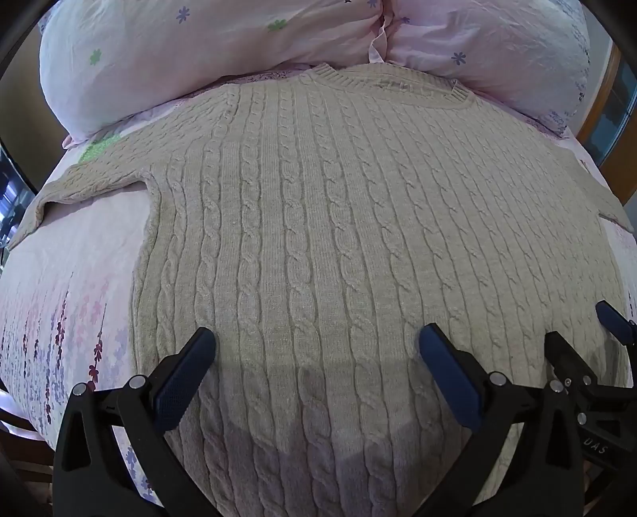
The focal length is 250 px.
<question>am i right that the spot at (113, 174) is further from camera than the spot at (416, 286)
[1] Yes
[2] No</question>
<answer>1</answer>
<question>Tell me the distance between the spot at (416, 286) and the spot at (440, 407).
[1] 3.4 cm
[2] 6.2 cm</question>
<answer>2</answer>
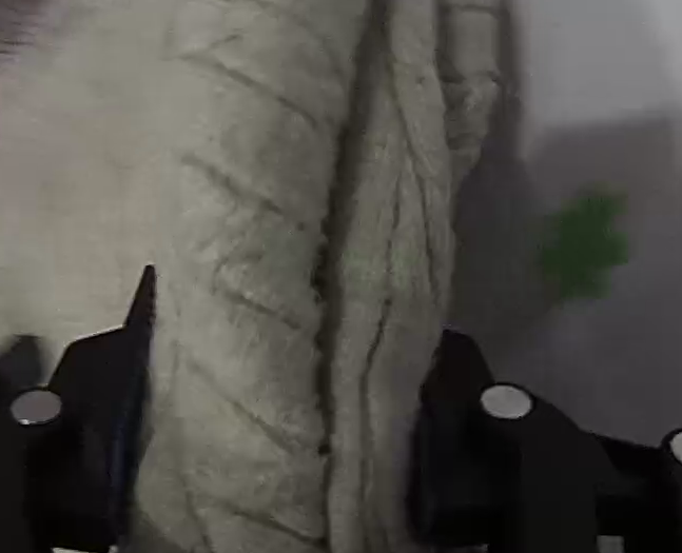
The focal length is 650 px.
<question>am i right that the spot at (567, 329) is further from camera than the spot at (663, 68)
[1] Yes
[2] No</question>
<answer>1</answer>
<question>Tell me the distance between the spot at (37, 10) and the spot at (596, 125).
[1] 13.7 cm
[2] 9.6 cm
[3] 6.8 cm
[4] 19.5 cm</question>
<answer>4</answer>
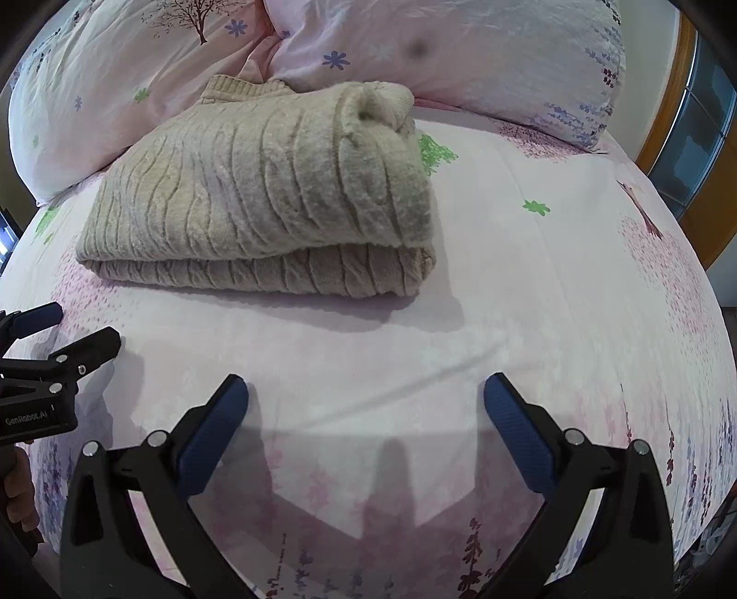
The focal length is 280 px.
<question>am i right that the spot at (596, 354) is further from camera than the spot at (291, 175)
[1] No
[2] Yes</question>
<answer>2</answer>
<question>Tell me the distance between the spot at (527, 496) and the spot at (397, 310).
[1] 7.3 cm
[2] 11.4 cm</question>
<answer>2</answer>
